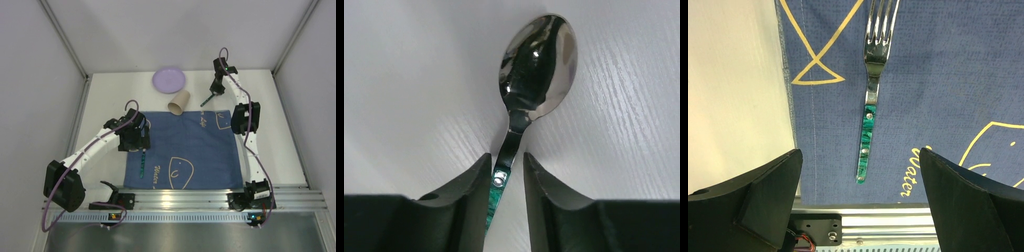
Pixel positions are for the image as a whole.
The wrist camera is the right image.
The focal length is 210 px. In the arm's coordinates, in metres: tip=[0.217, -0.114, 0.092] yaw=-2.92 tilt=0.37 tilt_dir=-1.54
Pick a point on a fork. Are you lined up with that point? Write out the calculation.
Fork: at (871, 79)
Where the gripper would land: (855, 109)
Gap right in the image ≈ 0.016 m
Gap up in the image ≈ 0.032 m
Image right, in the arm's axes = (cos(yaw), sin(yaw)) = (cos(-2.92), sin(-2.92)) = (-0.976, -0.220)
Image up, in the arm's axes = (-sin(yaw), cos(yaw)) = (0.220, -0.976)
Move = gap right × image right + gap up × image up = 0.016 × (-0.976, -0.220) + 0.032 × (0.220, -0.976) = (-0.009, -0.035) m
Goal = tip + move = (0.217, -0.114) + (-0.009, -0.035) = (0.208, -0.149) m
Length of the move = √((-0.009)² + (-0.035)²) = 0.036 m
Lined up (within 0.02 m)? 0.036 ≥ 0.02, so no
